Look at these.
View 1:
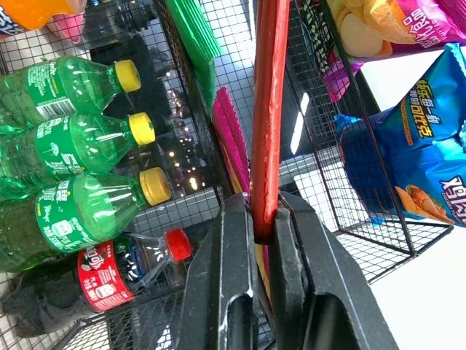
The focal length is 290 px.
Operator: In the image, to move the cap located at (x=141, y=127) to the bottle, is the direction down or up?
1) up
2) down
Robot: 2
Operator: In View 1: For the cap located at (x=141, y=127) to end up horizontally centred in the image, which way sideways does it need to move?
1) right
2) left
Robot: 1
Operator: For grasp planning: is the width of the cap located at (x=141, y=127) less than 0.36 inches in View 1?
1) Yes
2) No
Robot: 2
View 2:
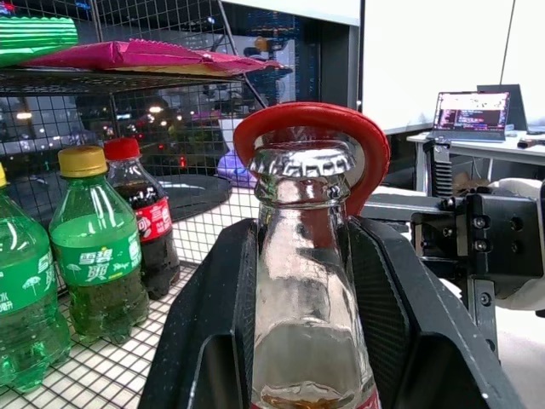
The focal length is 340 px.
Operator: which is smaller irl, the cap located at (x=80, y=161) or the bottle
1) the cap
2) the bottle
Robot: 1
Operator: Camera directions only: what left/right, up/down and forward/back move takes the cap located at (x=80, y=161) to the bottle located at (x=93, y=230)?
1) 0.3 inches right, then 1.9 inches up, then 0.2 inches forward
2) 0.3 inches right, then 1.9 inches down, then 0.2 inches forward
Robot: 2
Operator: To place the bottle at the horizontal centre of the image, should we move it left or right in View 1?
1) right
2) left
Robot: 1
